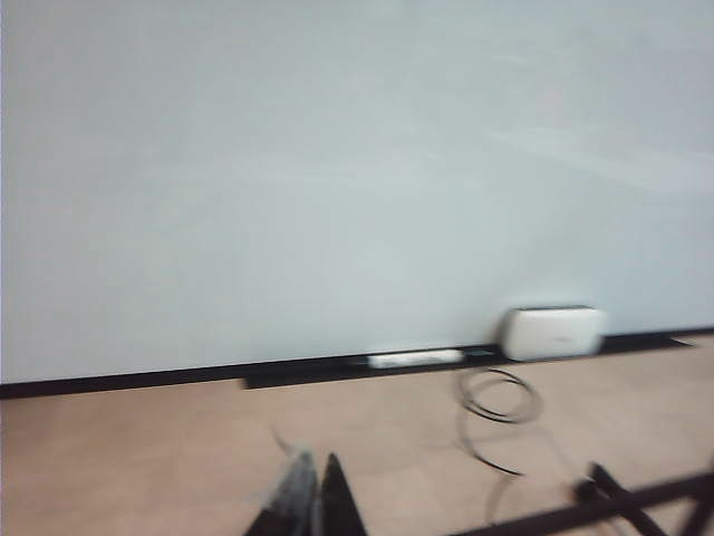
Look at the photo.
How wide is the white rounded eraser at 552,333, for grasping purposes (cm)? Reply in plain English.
Side to side, the width of the white rounded eraser at 552,333 is about 6.0 cm.
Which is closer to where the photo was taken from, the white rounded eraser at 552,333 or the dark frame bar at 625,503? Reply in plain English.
Of the two, the white rounded eraser at 552,333 and the dark frame bar at 625,503, the one nearest the camera is the white rounded eraser.
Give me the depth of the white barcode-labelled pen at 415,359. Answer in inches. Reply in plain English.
From the lens, the white barcode-labelled pen at 415,359 is about 22.3 in away.
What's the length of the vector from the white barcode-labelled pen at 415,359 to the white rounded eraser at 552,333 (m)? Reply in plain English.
From the white barcode-labelled pen at 415,359 to the white rounded eraser at 552,333 it is 0.167 m.
